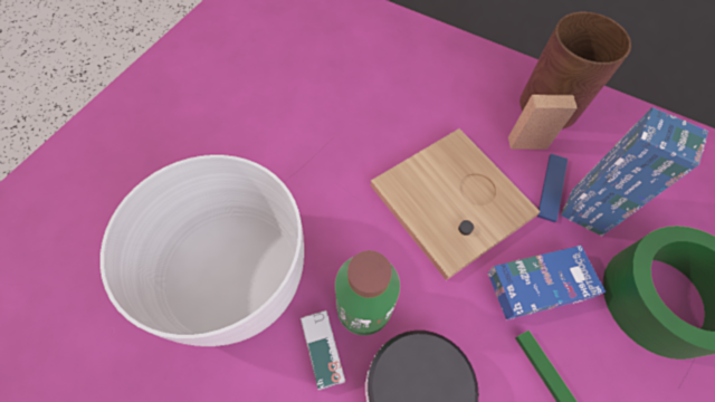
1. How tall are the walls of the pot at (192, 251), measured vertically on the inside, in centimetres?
8.5 cm
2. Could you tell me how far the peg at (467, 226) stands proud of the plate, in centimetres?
0.7 cm
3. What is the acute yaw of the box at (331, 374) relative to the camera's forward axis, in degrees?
19 degrees
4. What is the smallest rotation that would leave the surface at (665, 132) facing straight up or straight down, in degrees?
0 degrees
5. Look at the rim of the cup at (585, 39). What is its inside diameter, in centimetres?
6.6 cm
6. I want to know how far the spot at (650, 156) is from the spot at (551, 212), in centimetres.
11.8 cm
